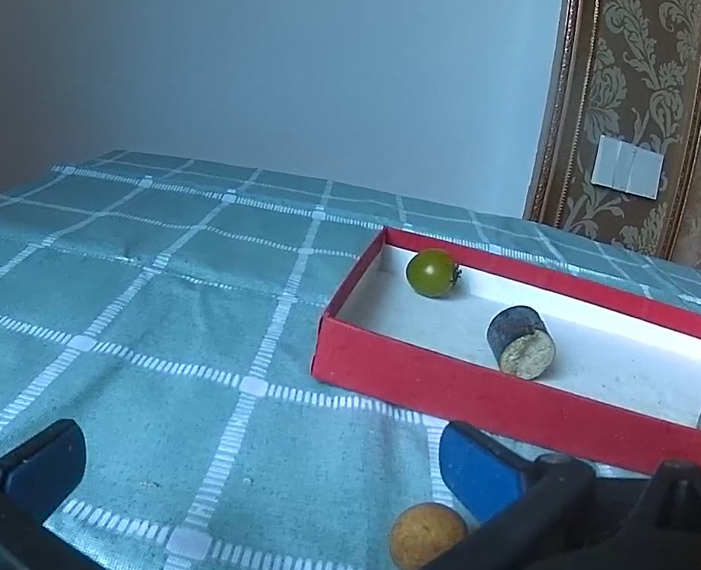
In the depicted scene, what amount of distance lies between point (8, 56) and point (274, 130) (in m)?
0.455

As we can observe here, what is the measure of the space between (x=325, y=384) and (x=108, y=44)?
740 mm

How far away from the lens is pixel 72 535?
0.157 meters

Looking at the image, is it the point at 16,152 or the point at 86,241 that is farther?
the point at 16,152

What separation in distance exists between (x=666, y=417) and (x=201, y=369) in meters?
0.281

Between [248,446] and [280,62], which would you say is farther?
[280,62]

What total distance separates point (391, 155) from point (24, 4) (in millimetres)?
650

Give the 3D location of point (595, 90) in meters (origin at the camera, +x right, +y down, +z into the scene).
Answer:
(0.442, -0.336, 0.901)

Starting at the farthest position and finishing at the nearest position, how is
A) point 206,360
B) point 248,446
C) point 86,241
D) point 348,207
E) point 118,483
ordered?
point 348,207 > point 86,241 > point 206,360 > point 248,446 > point 118,483

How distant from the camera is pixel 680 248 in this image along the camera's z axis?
3.776ft

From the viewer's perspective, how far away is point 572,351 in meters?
0.370

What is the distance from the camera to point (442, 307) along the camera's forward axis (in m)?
0.394

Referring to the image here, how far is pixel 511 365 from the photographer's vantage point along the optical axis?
1.005ft

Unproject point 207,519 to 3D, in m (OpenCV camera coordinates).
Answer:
(-0.048, 0.082, 0.181)

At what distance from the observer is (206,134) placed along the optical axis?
2.821ft

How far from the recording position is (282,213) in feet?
1.797

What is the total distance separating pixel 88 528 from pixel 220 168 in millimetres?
583

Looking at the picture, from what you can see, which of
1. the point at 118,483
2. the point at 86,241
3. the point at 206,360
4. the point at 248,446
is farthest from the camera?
the point at 86,241

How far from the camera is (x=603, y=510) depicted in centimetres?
9.0

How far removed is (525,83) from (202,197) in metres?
0.635

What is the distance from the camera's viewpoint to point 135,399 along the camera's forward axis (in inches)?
9.27

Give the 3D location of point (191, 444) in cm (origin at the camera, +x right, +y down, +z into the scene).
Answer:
(-6.3, 6.5, 21.8)

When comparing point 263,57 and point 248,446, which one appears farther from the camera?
point 263,57
